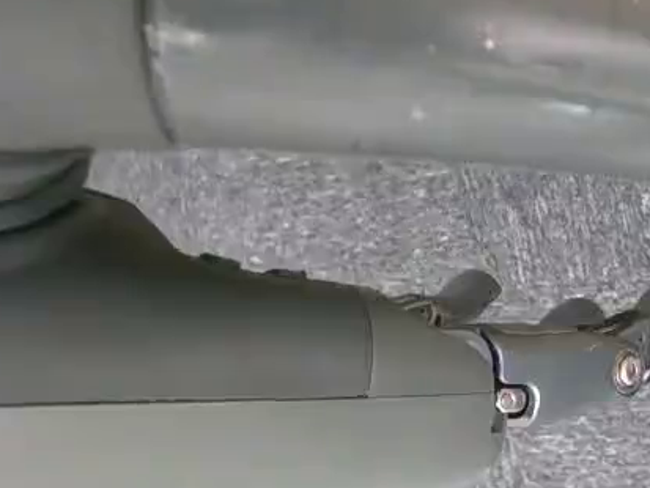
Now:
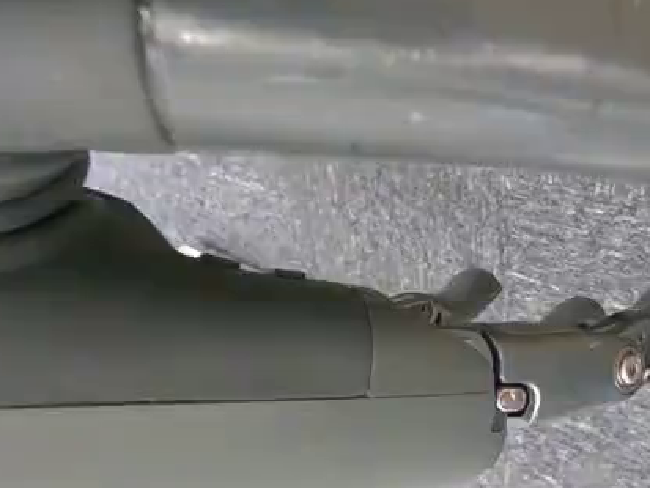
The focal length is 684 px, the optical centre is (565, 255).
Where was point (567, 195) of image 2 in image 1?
[542, 289]
